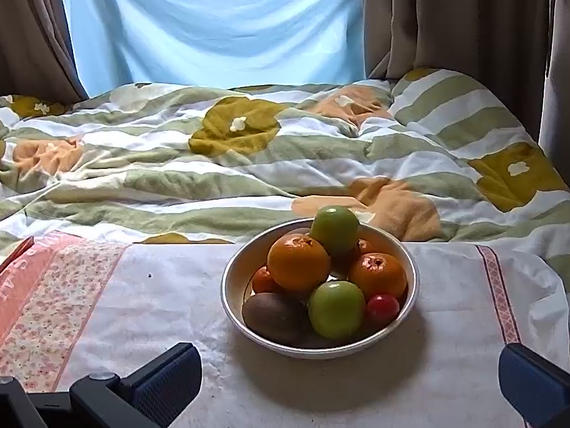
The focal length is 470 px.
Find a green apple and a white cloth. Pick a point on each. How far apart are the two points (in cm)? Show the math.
Green apple: at (337, 302), depth: about 41.2 cm
White cloth: at (414, 404), depth: about 38.4 cm
Offset in the image plane: about 11.0 cm
Depth offset = 41.2 - 38.4 = 2.8 cm
Total distance = sqrt(offset in the image plane^2 + depth offset^2) = sqrt(11.0^2 + 2.8^2) = 11.4 cm
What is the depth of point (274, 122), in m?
1.107
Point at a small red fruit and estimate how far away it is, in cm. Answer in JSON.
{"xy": [382, 308], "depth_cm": 41.8}
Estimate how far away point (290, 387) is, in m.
0.402
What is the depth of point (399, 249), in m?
0.499
